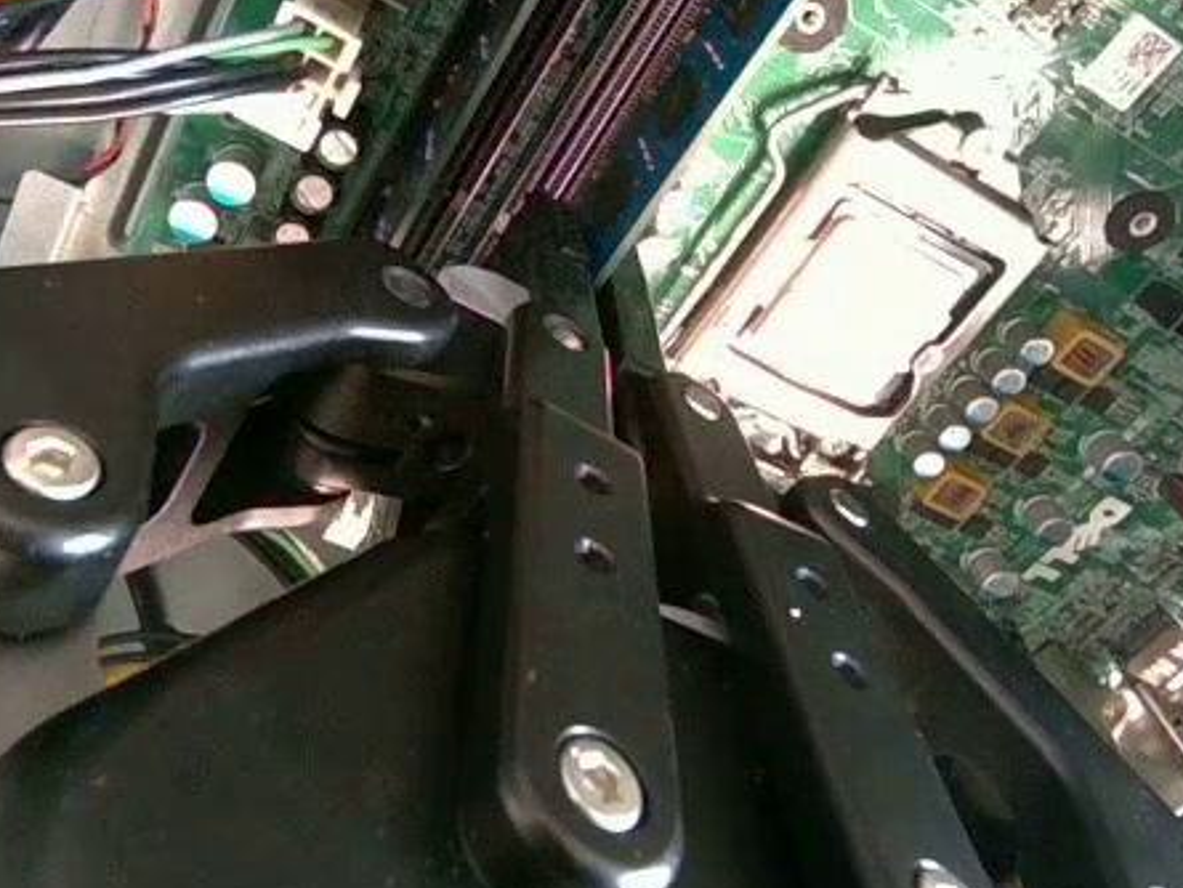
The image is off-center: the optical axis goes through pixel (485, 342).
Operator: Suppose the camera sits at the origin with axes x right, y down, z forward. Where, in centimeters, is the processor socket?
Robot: (6.9, -1.3, 18.3)
